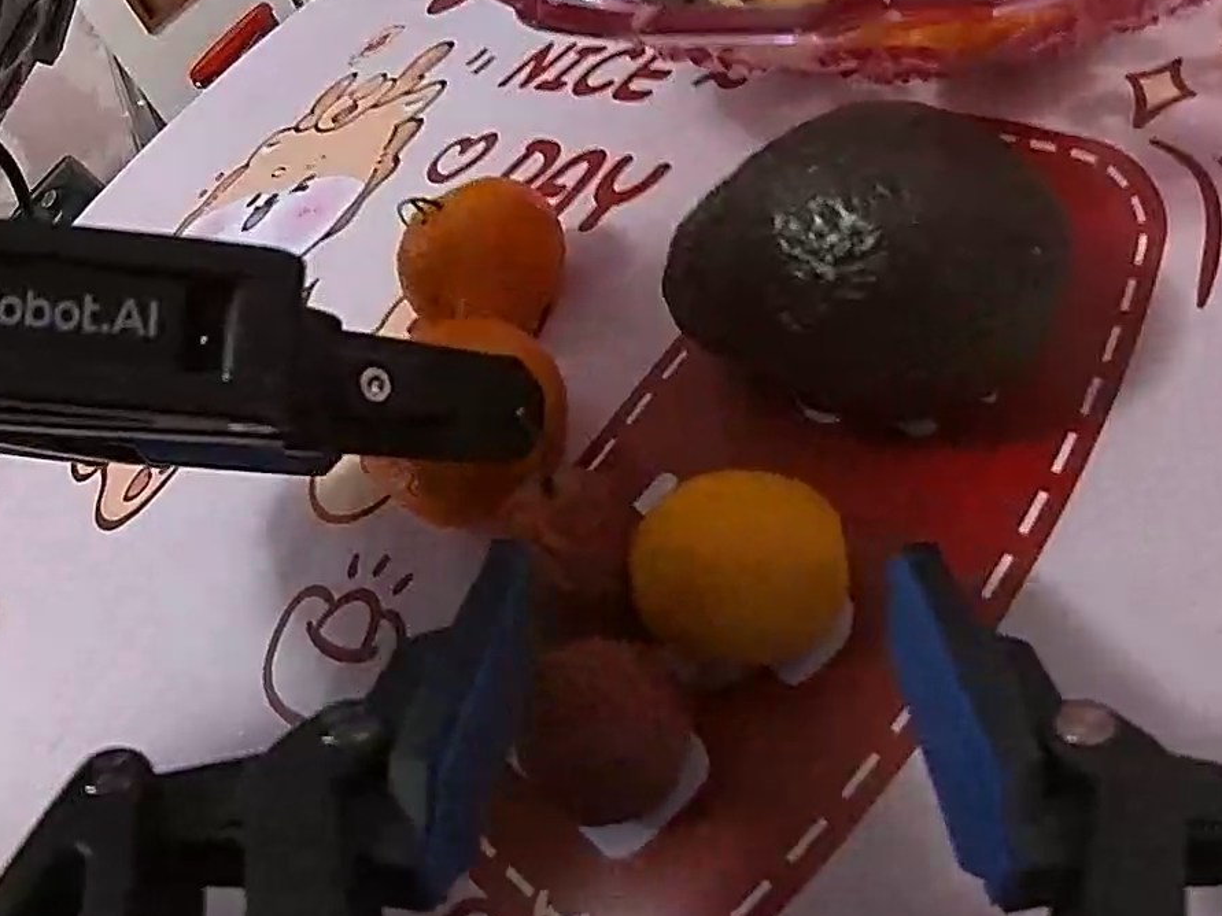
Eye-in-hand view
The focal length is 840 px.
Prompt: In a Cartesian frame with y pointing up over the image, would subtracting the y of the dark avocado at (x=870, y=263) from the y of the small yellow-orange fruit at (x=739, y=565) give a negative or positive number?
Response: Negative

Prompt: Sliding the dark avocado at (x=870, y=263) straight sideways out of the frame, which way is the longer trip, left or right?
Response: Left

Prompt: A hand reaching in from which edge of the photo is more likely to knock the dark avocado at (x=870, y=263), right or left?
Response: Right

